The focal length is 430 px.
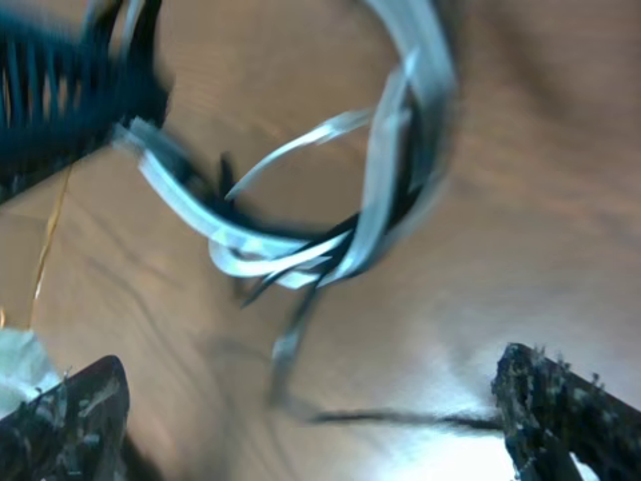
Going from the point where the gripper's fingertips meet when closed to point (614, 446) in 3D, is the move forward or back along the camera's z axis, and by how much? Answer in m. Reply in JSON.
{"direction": "back", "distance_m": 0.031}

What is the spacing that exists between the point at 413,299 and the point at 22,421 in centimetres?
25.6

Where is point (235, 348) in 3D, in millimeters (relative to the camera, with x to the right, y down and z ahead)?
(-80, 101, 403)

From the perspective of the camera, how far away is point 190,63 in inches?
20.63

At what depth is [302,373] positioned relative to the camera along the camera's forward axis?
348mm

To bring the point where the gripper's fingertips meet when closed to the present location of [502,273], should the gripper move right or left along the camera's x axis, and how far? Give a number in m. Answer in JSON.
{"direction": "right", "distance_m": 0.113}

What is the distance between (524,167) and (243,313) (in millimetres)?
262

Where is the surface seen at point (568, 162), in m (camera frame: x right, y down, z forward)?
(0.139, -0.044, 0.248)

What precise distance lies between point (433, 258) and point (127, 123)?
212 mm

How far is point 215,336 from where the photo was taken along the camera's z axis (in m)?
0.424

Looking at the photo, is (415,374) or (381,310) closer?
(415,374)

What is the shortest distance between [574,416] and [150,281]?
0.508 meters

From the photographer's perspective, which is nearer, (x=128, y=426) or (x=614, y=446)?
(x=614, y=446)

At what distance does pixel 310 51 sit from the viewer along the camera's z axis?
0.391m

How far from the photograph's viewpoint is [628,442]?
61mm

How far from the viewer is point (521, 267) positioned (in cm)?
25.6

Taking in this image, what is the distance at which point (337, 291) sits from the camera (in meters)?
0.337

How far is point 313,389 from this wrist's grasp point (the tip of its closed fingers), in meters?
0.258

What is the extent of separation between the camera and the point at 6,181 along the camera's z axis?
0.129 meters

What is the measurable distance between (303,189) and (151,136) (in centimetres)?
23.8

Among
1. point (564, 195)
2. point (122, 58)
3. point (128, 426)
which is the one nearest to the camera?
point (122, 58)

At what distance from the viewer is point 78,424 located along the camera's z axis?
7.6 cm

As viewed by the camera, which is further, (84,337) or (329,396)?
(84,337)

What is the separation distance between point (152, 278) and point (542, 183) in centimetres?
42.7

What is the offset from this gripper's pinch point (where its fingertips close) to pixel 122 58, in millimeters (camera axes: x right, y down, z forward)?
(-58, -92, 38)

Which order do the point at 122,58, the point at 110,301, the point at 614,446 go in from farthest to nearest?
the point at 110,301 → the point at 122,58 → the point at 614,446

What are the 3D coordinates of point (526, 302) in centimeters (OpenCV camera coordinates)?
(11.7, 3.5, 25.2)
